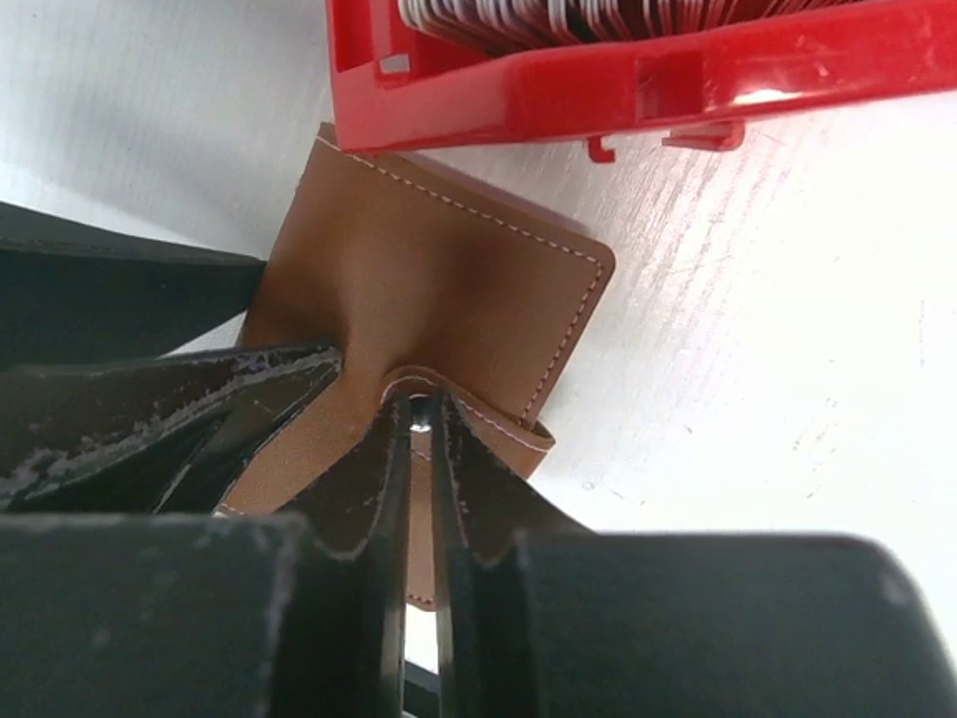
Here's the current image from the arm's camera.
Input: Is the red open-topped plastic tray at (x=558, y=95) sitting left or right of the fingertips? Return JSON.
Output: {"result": "right"}
